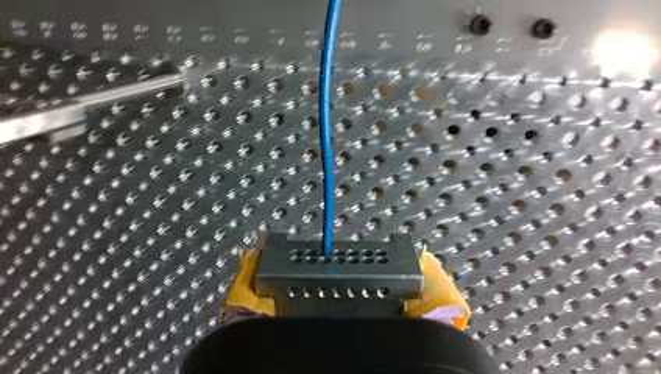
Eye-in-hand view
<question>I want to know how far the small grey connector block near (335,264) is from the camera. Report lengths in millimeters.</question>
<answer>~117 mm</answer>
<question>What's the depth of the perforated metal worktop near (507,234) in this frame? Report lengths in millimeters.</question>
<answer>~276 mm</answer>
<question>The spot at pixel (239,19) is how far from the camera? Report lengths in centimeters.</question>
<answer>~25.8 cm</answer>
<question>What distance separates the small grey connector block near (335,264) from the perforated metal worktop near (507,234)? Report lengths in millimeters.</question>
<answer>~188 mm</answer>
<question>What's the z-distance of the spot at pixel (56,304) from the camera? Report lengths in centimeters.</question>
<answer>~35.9 cm</answer>
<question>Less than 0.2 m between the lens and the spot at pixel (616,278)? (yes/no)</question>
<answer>No</answer>
